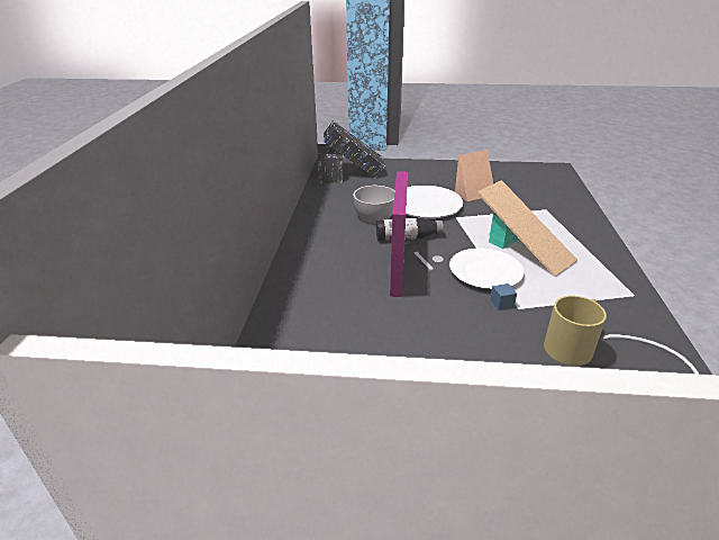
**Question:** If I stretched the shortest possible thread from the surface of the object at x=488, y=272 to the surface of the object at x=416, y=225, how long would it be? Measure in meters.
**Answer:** 0.080 m

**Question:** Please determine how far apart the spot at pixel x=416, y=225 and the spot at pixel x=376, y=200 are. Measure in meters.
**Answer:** 0.181 m

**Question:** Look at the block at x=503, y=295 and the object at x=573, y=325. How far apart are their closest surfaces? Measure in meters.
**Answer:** 0.088 m

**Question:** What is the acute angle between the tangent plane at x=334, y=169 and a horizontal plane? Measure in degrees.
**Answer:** 90 deg

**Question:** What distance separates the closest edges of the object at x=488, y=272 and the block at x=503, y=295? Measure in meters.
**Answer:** 0.011 m

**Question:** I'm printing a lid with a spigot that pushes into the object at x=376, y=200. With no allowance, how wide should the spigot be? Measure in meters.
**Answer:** 0.096 m

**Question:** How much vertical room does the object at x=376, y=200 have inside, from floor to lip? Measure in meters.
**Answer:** 0.051 m

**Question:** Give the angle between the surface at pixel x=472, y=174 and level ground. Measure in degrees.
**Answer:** 61 deg

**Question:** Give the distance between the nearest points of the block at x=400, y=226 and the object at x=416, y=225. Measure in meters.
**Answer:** 0.010 m

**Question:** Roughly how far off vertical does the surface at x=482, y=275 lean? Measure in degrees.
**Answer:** 88 deg

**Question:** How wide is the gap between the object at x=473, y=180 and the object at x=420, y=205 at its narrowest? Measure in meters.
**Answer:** 0.019 m

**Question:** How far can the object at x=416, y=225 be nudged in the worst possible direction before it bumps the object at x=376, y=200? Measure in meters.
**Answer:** 0.038 m

